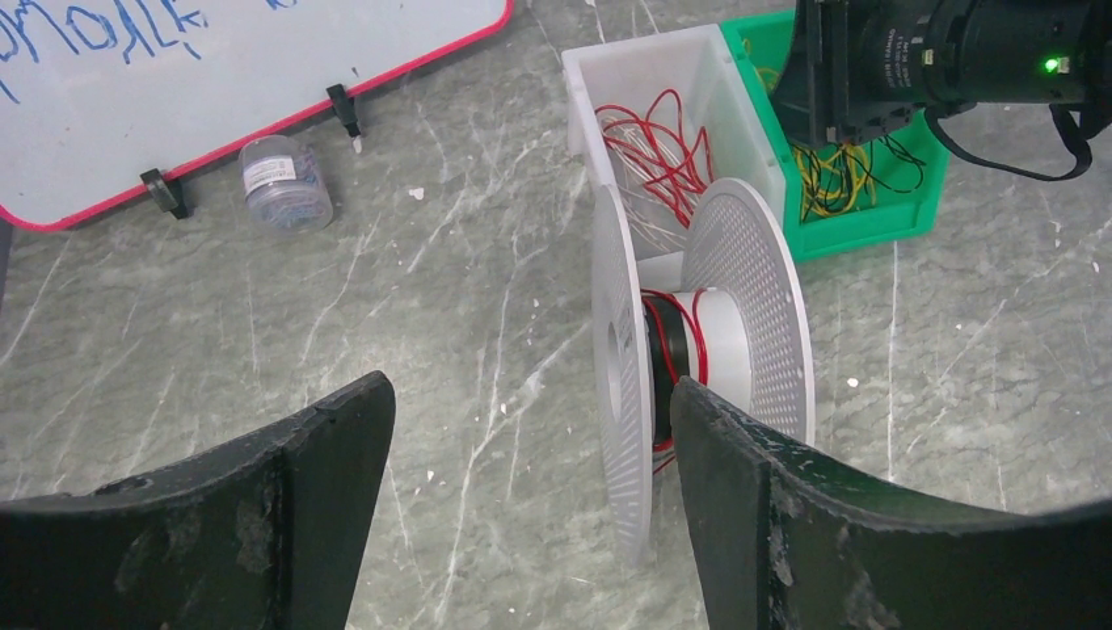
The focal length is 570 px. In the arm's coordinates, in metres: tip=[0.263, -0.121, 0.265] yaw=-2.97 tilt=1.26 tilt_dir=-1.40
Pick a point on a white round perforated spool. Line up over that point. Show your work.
White round perforated spool: at (738, 256)
Spot straight below the gripper: (538, 478)
Offset right in the image ≈ 0.093 m
Offset up in the image ≈ 0.086 m
Image right, in the arm's axes = (cos(yaw), sin(yaw)) = (cos(-2.97), sin(-2.97)) = (-0.985, -0.171)
Image up, in the arm's axes = (-sin(yaw), cos(yaw)) = (0.171, -0.985)
Move = offset right · image right + offset up · image up = 0.093 · (-0.985, -0.171) + 0.086 · (0.171, -0.985) = (-0.077, -0.101) m
Goal = tip + move = (0.263, -0.121) + (-0.077, -0.101) = (0.186, -0.222) m
Length of the move = √((-0.077)² + (-0.101)²) = 0.127 m
Lined up before the move (within 0.02 m)? 0.127 ≥ 0.02, so no
